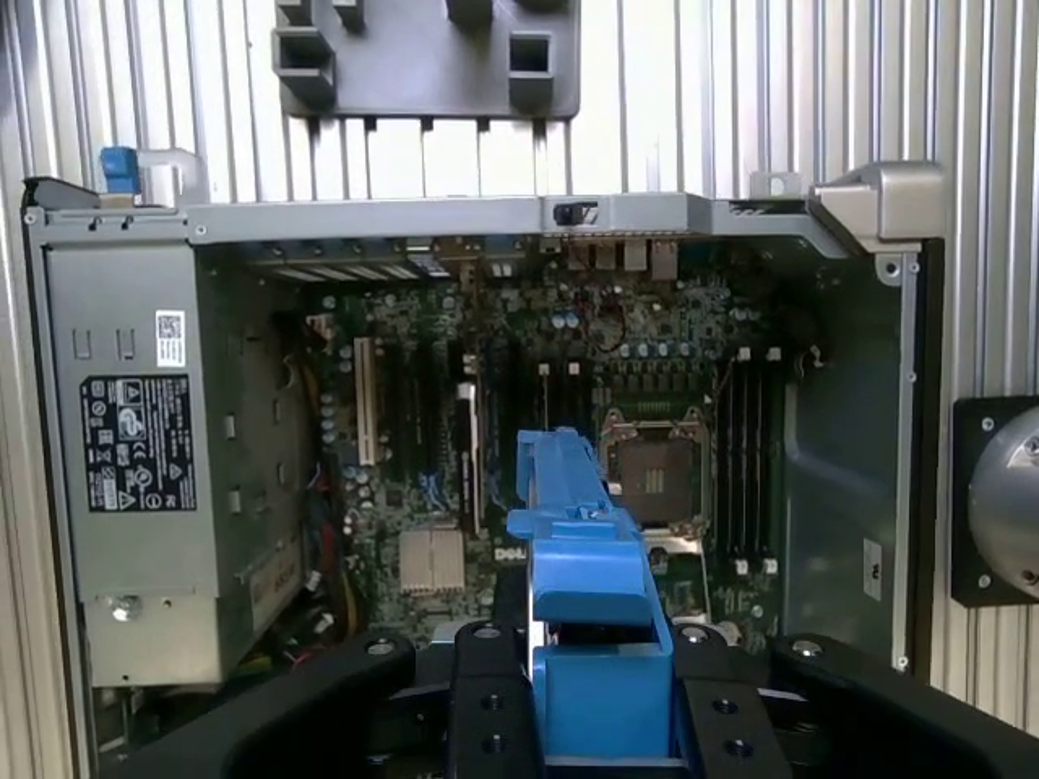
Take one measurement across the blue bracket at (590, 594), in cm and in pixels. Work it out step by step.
Actual size ≈ 2.2 cm
Edge pixels: (533, 604), (655, 585)
Apparent size = √((655 − 533)² + (604 − 585)²) = 123 px
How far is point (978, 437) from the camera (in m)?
0.478
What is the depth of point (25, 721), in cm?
48.8
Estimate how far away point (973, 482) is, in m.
0.477
